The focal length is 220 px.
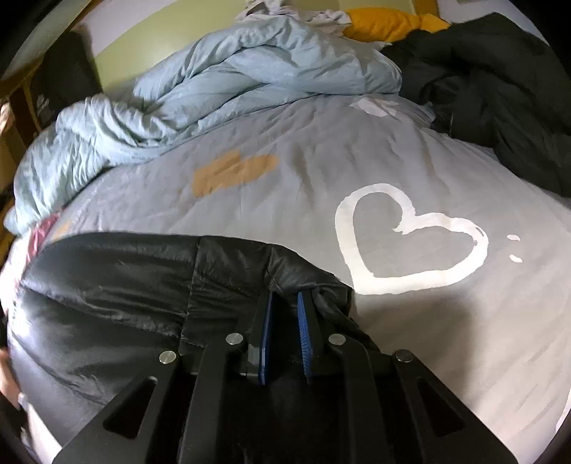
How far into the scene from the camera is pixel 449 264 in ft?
0.396

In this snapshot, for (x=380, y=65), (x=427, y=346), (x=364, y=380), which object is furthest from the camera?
(x=380, y=65)

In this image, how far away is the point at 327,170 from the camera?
0.761 ft

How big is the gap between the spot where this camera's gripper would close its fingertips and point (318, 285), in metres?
0.022

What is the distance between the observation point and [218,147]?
36.0cm

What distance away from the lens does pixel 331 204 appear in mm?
192

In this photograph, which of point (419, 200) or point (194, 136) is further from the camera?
point (194, 136)

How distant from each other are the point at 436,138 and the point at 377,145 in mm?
104

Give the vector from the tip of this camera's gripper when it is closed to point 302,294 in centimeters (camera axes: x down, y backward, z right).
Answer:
(-0.7, 1.1, 0.8)

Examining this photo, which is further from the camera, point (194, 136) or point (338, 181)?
point (194, 136)

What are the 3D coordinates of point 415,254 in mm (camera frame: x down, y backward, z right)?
(10, -136, 93)

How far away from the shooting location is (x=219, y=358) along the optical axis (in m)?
0.068

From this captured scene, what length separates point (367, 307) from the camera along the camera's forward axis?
123 millimetres

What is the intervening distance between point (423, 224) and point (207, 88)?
52.6cm

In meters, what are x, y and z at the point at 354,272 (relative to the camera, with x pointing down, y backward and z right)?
(0.022, -0.142, 0.047)

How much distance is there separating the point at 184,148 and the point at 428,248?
1.530 ft

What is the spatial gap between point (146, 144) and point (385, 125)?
0.502 m

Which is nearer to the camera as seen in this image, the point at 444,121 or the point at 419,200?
the point at 419,200

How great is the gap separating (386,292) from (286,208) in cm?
11.7

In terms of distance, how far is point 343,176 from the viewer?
0.714 ft

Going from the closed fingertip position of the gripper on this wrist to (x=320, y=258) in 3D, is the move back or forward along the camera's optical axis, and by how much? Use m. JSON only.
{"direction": "forward", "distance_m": 0.028}

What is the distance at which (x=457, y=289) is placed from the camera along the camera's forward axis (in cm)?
10.7

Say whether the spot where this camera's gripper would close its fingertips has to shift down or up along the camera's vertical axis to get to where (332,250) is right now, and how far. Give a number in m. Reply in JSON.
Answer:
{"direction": "up", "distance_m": 0.029}

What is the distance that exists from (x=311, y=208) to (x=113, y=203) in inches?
17.16

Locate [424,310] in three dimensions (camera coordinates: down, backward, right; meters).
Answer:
(0.043, -0.109, 0.085)

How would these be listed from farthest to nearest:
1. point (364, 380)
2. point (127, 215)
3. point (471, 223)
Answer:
point (127, 215) > point (471, 223) > point (364, 380)

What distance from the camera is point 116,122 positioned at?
367mm
